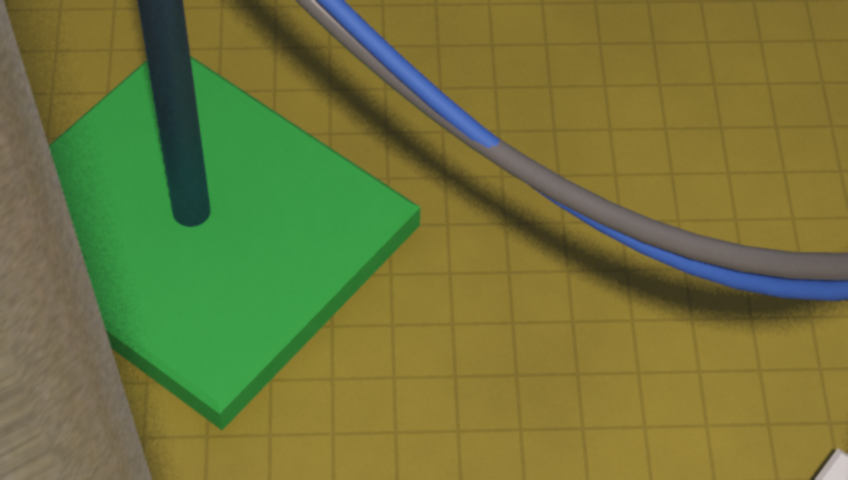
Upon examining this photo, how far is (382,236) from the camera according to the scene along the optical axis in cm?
59.2

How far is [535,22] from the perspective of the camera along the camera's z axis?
664mm

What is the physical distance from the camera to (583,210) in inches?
17.13

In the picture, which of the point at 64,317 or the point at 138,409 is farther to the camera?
the point at 138,409

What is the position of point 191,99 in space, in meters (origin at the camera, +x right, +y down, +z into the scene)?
(-0.070, -0.042, 0.542)

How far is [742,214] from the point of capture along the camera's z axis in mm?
618

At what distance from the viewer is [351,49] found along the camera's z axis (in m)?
0.454

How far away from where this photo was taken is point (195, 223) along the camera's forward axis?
0.591 metres

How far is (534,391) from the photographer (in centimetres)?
57.8

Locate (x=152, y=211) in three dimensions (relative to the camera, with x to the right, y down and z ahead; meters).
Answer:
(-0.089, -0.009, 0.595)

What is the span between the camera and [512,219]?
61.5 cm

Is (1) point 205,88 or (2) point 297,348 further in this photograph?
(1) point 205,88

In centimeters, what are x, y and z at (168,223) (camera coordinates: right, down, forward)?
(-8.4, -0.5, 59.3)

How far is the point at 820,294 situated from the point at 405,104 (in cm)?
26.9

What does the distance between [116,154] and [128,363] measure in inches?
2.92

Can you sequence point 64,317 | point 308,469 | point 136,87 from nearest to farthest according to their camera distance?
point 64,317
point 308,469
point 136,87

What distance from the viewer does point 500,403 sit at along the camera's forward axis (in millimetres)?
575

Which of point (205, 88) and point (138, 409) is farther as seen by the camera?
point (205, 88)

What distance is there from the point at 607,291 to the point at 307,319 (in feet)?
0.332

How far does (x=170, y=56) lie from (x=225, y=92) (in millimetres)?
103

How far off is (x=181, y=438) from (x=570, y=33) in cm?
21.2

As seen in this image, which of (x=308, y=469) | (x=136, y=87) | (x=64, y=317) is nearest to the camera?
(x=64, y=317)

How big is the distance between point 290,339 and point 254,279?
2.5 centimetres
